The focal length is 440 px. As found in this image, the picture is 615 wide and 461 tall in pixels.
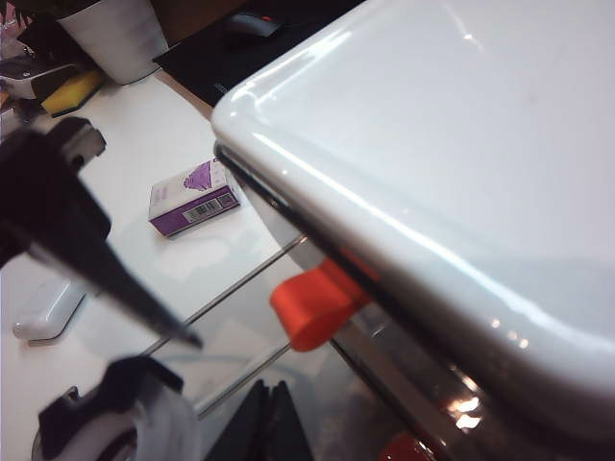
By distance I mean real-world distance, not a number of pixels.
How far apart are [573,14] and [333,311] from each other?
86 millimetres

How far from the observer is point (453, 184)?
0.074 metres

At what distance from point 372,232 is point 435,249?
0.012m

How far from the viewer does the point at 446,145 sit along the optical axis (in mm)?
82

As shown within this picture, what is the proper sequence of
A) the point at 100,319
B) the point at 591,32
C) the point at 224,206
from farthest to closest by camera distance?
the point at 224,206 > the point at 100,319 > the point at 591,32

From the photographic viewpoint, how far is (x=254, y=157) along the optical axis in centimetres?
10.8

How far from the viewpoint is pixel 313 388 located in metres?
0.234

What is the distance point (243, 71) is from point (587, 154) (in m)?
0.538

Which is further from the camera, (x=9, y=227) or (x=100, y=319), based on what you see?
(x=100, y=319)

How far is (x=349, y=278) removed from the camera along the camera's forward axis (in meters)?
0.094

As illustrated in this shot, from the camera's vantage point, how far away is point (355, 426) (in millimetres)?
210

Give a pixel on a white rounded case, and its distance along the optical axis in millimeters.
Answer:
[48,307], 347 millimeters

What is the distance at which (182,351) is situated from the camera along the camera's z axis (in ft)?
0.946

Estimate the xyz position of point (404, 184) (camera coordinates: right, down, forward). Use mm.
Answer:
(16, -8, 79)

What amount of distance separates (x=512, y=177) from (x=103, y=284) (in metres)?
0.157

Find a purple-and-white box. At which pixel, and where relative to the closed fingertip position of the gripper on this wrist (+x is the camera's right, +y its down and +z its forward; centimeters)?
(193,201), offset (-9.1, -6.1, 27.2)

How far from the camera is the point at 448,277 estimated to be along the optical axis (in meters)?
0.063

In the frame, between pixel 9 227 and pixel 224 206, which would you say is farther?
pixel 224 206

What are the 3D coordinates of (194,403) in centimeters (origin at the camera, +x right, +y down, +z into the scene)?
(-6.9, 10.2, 25.5)
